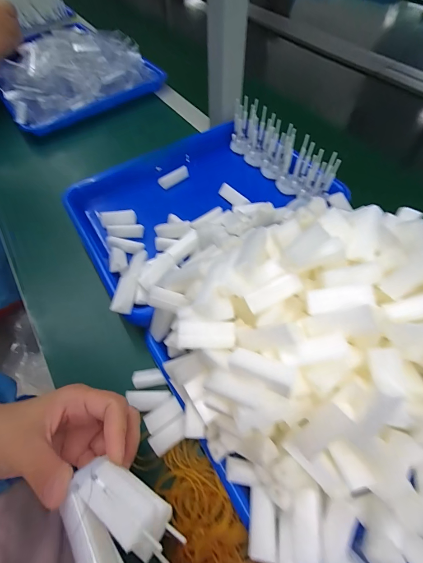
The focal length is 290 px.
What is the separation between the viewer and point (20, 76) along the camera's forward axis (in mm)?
587

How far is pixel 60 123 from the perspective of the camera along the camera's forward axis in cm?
58.1

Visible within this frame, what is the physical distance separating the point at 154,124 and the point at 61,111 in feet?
0.636

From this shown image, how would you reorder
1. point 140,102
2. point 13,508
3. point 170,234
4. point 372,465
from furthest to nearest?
point 140,102 → point 170,234 → point 13,508 → point 372,465

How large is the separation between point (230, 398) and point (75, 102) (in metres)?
0.663

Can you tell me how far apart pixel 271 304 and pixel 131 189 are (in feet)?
1.045

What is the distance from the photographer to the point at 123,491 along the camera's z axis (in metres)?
0.167

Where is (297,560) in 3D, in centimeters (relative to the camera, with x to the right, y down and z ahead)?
(6.0, 19.8, 20.7)

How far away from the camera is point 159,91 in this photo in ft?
2.182

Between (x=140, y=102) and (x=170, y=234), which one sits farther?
(x=140, y=102)

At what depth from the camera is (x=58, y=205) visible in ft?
2.189

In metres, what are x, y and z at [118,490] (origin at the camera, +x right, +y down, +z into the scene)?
(-0.055, 0.124, 0.168)

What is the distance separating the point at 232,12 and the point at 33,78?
0.460 meters

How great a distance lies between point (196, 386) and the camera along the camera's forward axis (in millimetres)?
239

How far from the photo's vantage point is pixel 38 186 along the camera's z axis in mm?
617

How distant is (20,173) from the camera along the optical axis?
58.4 centimetres

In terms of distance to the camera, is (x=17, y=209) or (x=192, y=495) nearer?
(x=192, y=495)

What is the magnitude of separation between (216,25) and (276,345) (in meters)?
0.448

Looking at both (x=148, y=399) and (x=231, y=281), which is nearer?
(x=231, y=281)

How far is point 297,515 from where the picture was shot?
0.220 m

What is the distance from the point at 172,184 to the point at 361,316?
1.113 feet

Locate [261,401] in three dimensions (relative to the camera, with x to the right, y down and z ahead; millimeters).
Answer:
(33, 80, 194)

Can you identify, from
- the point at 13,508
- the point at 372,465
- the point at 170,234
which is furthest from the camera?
the point at 170,234
